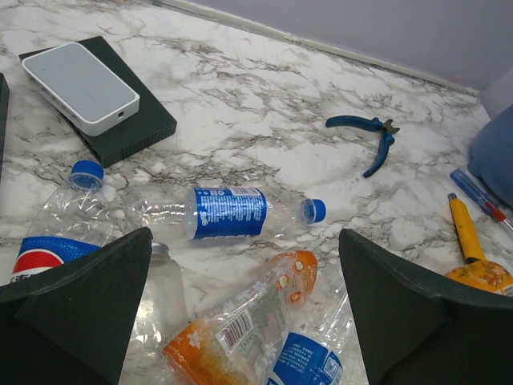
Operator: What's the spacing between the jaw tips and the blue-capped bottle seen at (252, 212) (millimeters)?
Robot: 183
